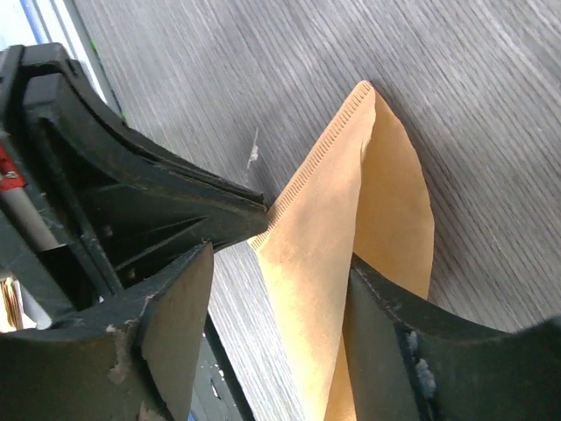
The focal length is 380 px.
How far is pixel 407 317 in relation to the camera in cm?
8.0

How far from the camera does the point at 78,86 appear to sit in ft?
0.462

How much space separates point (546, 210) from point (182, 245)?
0.483 feet

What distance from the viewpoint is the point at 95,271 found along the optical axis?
0.152m

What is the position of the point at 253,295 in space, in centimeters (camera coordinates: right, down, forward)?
(-1.6, 5.1, 22.9)

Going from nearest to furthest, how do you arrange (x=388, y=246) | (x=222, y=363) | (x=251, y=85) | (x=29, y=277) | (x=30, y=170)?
(x=30, y=170)
(x=29, y=277)
(x=388, y=246)
(x=251, y=85)
(x=222, y=363)

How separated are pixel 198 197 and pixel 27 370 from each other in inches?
4.84

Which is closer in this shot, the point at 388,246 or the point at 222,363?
the point at 388,246

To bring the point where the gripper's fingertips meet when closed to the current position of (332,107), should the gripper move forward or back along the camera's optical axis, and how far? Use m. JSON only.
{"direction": "forward", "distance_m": 0.027}

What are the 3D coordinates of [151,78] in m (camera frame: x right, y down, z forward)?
(-0.091, -0.093, 0.266)

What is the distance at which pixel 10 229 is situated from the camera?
118mm

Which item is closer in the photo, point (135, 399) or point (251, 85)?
point (135, 399)

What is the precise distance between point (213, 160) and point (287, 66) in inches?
3.02

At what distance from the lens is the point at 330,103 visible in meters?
0.177

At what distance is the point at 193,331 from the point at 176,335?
0.80 inches

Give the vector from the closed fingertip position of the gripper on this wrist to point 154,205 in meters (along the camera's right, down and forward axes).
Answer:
(-0.050, -0.019, 0.011)

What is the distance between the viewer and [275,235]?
200 millimetres

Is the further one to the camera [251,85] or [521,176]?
[251,85]

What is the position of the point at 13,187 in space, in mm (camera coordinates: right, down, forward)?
(-81, -7, 114)

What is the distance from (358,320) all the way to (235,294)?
0.143 metres

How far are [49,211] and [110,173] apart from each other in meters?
0.023

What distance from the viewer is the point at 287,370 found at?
22.0 centimetres

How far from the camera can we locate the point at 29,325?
0.501 m

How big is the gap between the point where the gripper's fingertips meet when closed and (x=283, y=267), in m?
0.041

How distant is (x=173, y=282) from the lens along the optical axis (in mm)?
101

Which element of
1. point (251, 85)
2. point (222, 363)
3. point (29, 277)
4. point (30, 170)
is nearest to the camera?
point (30, 170)

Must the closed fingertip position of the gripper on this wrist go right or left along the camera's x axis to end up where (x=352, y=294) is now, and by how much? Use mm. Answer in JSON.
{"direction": "right", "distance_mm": 25}
